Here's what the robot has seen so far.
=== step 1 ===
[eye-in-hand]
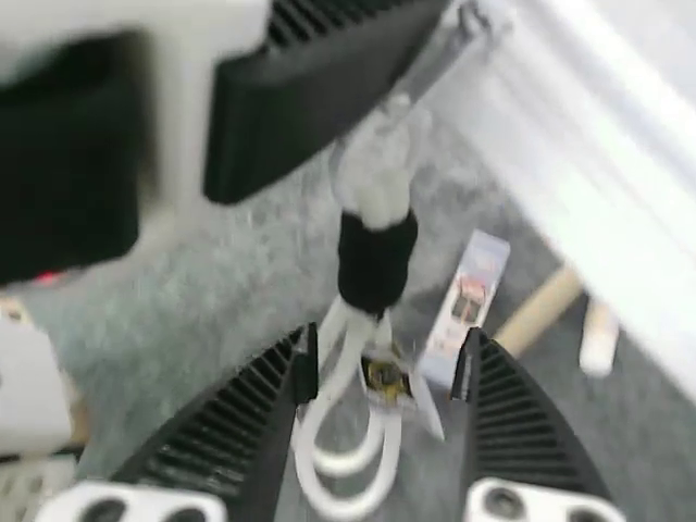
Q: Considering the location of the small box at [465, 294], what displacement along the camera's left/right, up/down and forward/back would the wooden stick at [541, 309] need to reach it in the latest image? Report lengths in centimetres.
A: left by 3.1 cm; up by 0.6 cm; back by 0.6 cm
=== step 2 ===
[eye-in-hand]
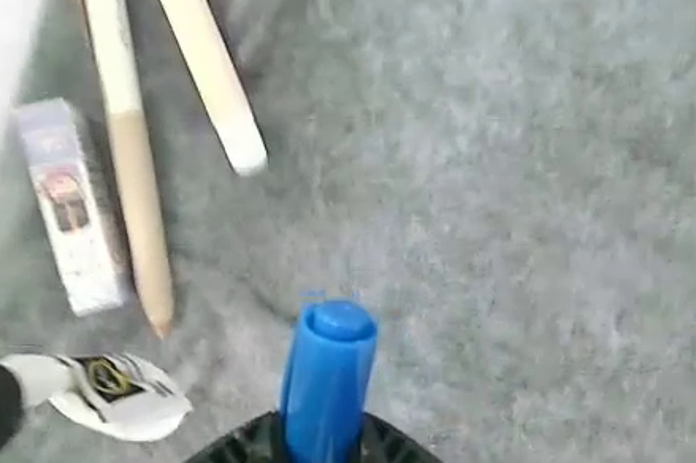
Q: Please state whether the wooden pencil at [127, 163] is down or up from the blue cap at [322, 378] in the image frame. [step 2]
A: up
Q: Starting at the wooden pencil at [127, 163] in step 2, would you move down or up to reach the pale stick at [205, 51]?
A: up
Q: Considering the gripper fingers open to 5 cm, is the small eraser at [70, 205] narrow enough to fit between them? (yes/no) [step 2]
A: yes
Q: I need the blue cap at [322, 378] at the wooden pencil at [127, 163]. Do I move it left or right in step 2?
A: left
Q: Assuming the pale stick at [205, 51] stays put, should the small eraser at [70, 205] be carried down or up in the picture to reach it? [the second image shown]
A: up
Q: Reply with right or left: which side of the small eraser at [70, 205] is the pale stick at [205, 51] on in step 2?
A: right
